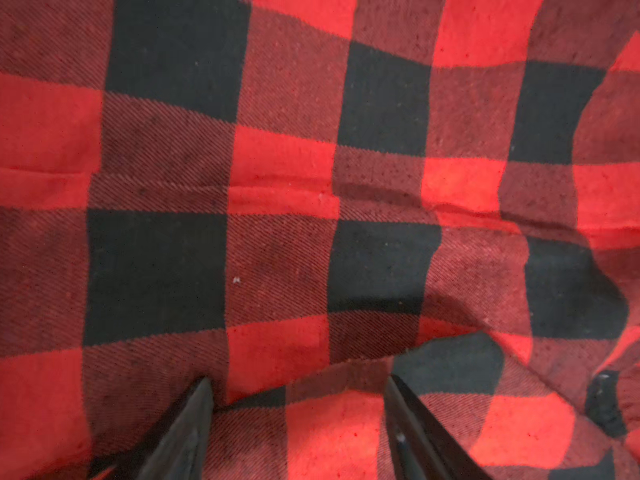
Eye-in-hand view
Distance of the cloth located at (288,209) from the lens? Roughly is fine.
Roughly 9 centimeters.
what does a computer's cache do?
it keeps recently or often used data close by so it can be reached faster.
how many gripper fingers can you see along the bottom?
there are two gripper fingers showing.
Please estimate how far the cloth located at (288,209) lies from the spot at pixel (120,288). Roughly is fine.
I get 6 centimeters.
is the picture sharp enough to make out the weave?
yes, the diagonal weave shows clearly
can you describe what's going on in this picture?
a red and black checked fabric fills the whole view, with some creases and a folded-over part near the bottom. two dark gripper fingers poke in from the bottom edge, close to the fold.
